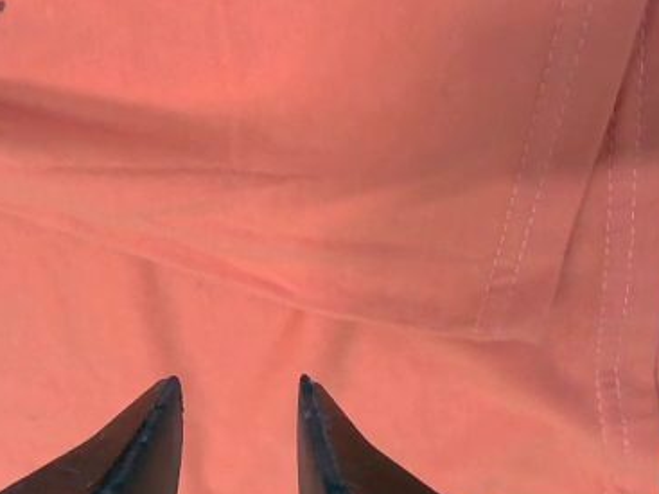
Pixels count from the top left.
Question: Compare the depth of the point at (634, 397) and the point at (237, 61); which is closer to the camera?
Answer: the point at (237, 61)

Question: How far does the camera sit from the point at (645, 115)?
Answer: about 189 mm

Question: Could you work out the distance between the point at (645, 115) and the point at (390, 255)?
Answer: about 76 mm

Question: Tell me the distance from the viewpoint to the point at (54, 282).
Answer: about 232 mm

Question: From where this photo was taken, how far away is the point at (390, 255)?
Answer: about 215 mm

Question: Calculate the distance from the point at (54, 282) to the point at (634, 397).
Answer: about 193 mm

Question: I want to know how far the point at (112, 81) is from the camera.
Answer: about 198 mm

